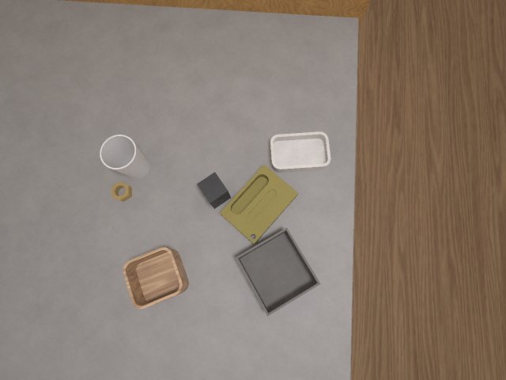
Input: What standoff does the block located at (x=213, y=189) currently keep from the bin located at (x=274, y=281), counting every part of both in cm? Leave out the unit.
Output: 12.2
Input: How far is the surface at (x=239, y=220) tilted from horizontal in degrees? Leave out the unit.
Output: 0
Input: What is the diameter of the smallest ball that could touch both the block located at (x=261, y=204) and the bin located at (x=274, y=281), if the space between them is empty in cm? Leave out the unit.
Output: 0.7
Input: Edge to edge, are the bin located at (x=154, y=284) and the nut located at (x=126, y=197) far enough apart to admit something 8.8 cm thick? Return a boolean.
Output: True
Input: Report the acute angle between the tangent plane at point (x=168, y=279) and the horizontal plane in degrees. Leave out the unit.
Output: 0
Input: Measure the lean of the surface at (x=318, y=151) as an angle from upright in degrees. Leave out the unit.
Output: 90
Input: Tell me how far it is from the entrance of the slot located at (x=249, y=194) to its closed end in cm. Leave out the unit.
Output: 2.3
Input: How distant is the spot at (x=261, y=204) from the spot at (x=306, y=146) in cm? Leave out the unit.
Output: 17.9
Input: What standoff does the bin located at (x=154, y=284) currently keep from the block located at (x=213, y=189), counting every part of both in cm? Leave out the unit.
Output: 12.4
